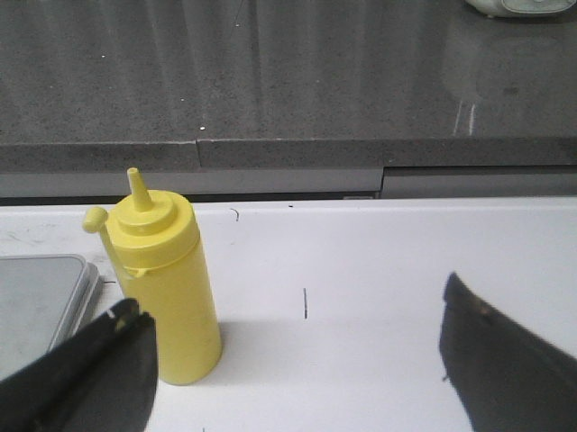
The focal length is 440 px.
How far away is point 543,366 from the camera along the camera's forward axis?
0.08 m

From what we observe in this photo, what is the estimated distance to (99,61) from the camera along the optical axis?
27.89 inches

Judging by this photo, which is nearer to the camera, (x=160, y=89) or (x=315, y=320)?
(x=315, y=320)

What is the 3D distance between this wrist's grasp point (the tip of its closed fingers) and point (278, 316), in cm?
32.5

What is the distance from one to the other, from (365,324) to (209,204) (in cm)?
25.4

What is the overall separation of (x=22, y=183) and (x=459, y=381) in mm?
590

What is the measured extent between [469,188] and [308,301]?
0.894ft

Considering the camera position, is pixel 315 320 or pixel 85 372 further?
pixel 315 320

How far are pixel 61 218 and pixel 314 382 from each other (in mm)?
373

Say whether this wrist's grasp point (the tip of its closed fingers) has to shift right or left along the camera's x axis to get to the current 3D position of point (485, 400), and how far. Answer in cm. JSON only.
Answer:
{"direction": "right", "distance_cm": 3.8}

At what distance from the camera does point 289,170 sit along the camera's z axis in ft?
1.81

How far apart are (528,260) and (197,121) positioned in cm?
41.1

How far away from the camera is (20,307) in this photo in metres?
0.40

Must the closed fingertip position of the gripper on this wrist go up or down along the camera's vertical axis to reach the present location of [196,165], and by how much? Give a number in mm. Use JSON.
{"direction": "up", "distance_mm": 80}

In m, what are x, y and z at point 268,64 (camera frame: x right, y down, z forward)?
(-0.027, -0.220, 0.693)

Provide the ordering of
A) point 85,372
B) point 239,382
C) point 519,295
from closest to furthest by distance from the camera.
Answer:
point 85,372 → point 239,382 → point 519,295

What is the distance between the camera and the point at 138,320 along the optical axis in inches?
4.16

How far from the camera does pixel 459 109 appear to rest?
1.834 feet

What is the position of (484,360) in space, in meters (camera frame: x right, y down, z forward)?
(0.041, 0.032, 0.092)

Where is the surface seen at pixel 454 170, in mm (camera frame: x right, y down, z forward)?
(210, -44, 553)

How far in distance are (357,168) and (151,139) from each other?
0.819 feet

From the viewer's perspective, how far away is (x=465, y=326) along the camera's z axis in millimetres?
100

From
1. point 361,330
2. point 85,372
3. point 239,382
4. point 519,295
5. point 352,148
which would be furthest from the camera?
point 352,148

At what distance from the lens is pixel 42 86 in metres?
0.64

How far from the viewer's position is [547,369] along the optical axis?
0.249 ft

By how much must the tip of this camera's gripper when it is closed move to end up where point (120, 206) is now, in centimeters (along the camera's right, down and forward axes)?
(-11.2, -3.1, 17.7)

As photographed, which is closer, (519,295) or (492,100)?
(519,295)
